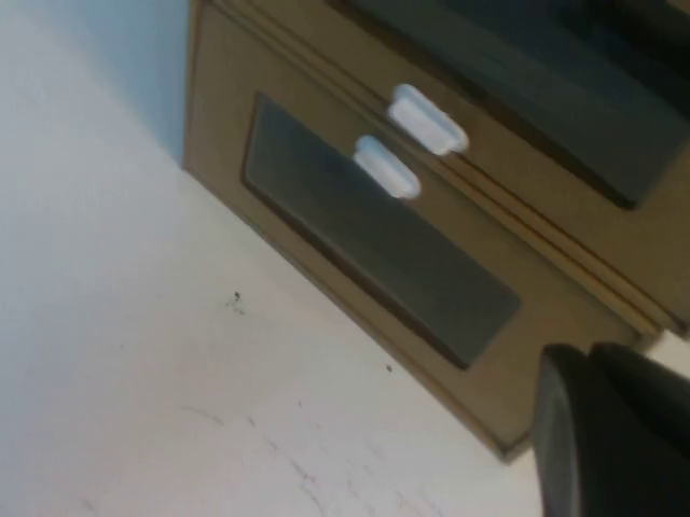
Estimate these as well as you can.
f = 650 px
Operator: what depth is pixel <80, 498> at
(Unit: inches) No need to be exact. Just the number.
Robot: 12
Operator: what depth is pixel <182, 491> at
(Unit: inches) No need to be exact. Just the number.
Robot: 13
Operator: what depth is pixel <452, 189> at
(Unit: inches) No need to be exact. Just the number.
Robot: 12
